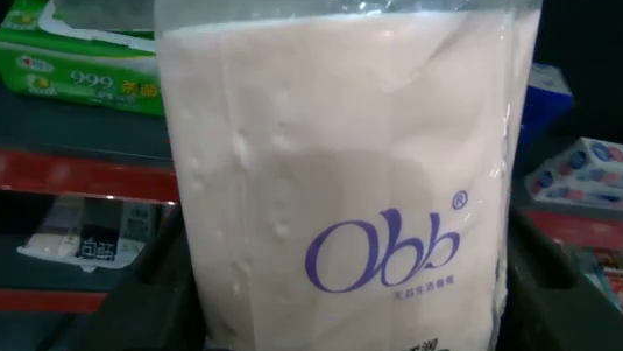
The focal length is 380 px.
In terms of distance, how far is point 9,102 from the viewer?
35.7cm

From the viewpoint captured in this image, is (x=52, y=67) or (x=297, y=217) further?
(x=52, y=67)

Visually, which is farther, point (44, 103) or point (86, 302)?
point (86, 302)

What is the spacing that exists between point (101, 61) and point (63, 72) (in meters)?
0.038

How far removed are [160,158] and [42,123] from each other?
11.1 centimetres

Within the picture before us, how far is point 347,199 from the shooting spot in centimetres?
6.9

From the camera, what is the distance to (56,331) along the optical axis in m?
0.944

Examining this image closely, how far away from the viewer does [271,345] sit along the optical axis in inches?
3.14

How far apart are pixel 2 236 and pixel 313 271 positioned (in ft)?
2.715

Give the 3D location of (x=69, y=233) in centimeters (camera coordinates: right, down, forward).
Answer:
(-43.5, 10.5, 67.7)

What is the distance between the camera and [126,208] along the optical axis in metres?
0.717

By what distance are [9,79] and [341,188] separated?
404 millimetres

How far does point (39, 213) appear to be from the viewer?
0.702 m

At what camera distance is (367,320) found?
7.8 centimetres

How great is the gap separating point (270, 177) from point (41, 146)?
0.358 metres

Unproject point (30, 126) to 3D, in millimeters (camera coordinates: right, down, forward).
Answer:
(-257, -45, 347)

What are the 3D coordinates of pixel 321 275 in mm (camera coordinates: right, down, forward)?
(2, 19, 74)

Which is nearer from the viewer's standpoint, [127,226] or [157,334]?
[157,334]

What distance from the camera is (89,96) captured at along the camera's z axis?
367 mm

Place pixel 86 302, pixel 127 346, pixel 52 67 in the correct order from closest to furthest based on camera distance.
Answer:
pixel 127 346, pixel 52 67, pixel 86 302

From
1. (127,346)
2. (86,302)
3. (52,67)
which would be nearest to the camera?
(127,346)

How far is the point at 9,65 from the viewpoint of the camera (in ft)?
1.100

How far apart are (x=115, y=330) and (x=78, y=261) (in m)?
0.702
